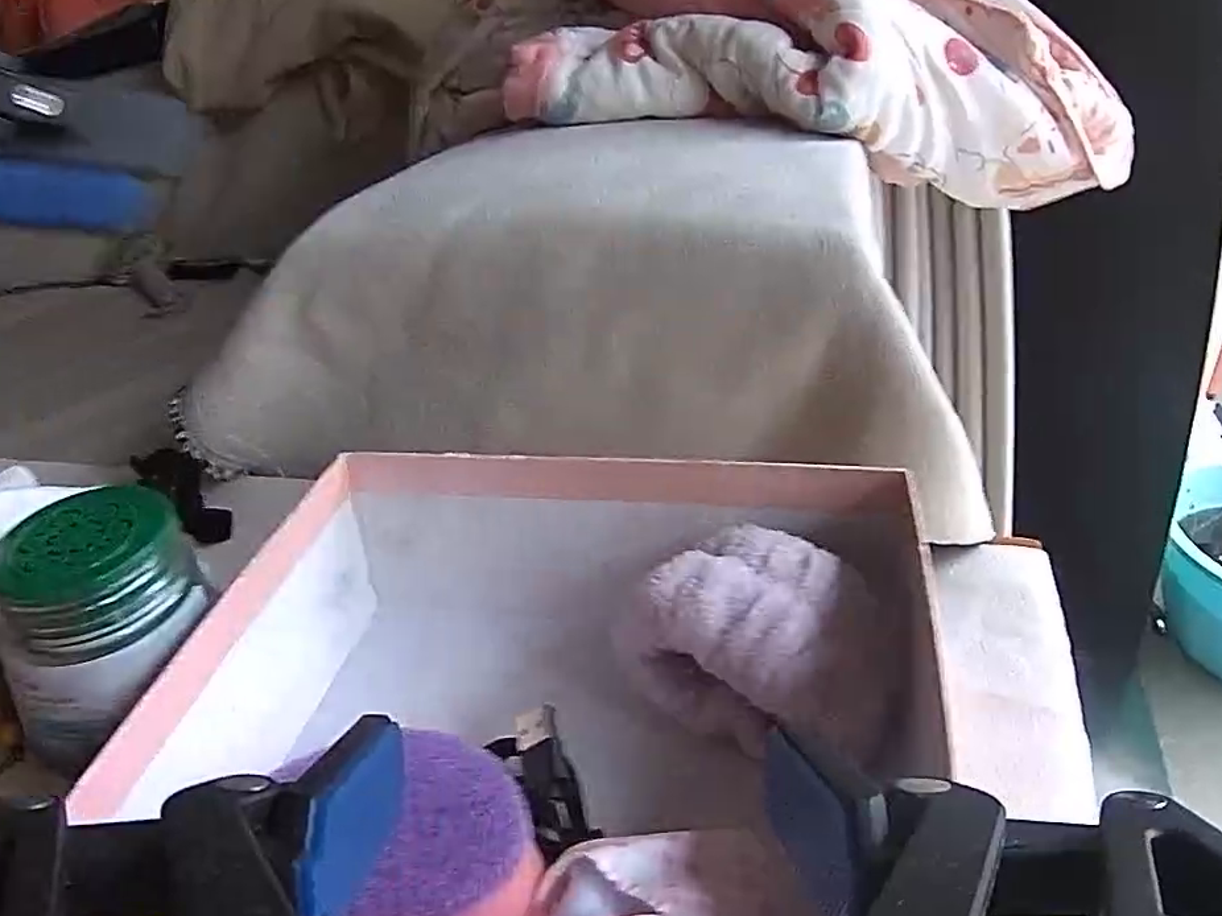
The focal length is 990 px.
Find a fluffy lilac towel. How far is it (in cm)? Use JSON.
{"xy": [752, 628], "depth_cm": 27.7}
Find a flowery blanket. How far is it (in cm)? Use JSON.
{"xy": [628, 3], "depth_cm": 54.0}
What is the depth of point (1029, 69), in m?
0.490
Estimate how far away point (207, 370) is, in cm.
43.0
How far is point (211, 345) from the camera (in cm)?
85.2
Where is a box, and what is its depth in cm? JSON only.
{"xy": [451, 593], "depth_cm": 36.2}
